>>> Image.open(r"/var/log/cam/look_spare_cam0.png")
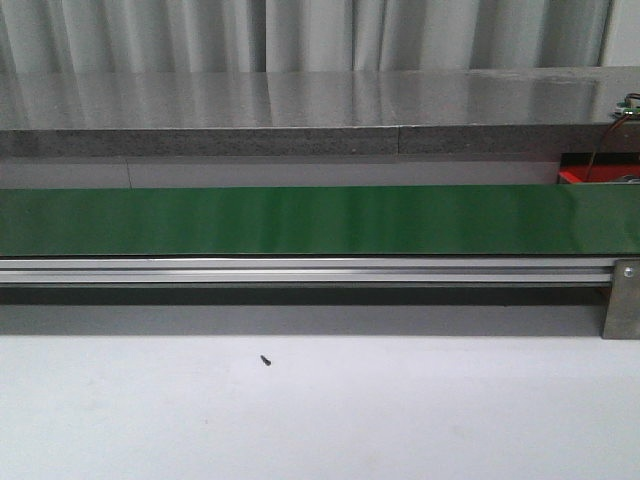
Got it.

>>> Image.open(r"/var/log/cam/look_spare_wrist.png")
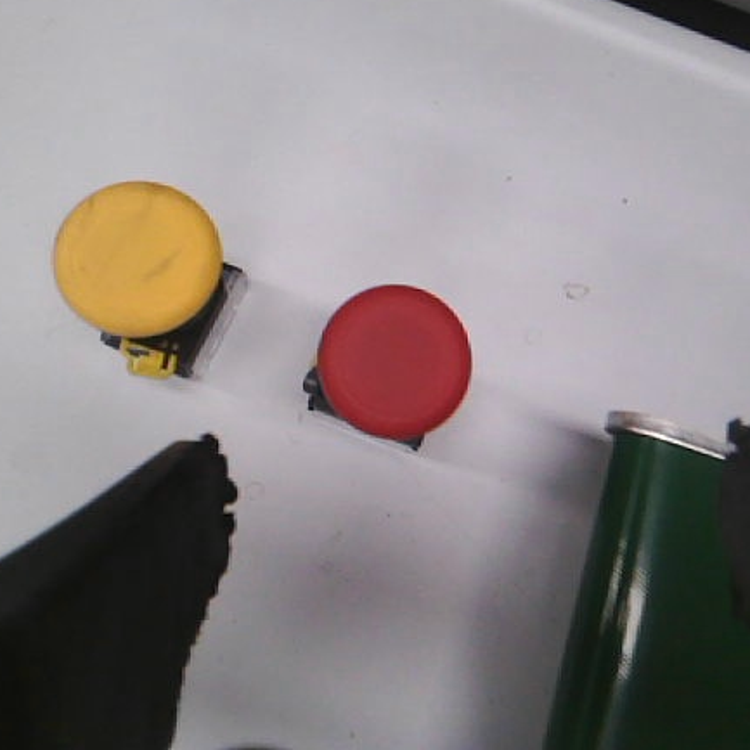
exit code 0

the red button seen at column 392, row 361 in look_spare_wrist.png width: 39 mm.
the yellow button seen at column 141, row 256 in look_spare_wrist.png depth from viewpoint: 206 mm.
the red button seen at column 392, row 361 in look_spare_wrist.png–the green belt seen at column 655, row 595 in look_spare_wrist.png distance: 89 mm.
